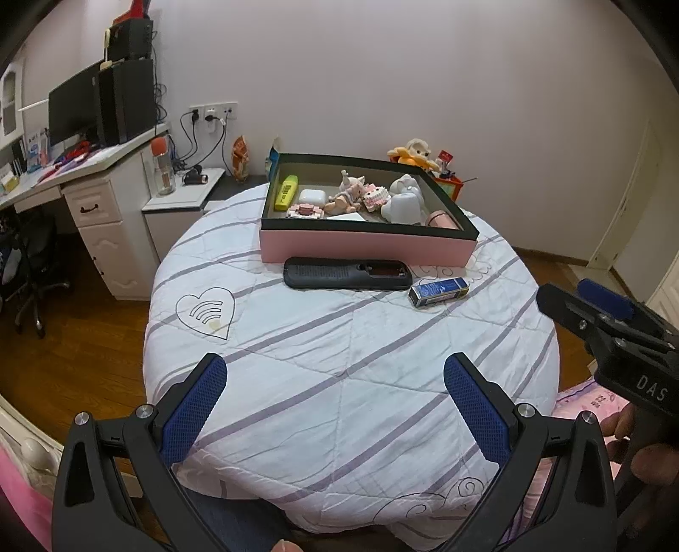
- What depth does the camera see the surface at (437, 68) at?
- That's 0.880 m.
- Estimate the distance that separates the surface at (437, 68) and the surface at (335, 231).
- They're about 1.244 m apart.
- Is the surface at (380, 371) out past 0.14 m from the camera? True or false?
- true
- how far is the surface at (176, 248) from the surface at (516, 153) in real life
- ~1.765 m
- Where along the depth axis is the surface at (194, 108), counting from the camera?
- 0.931 m from the camera.
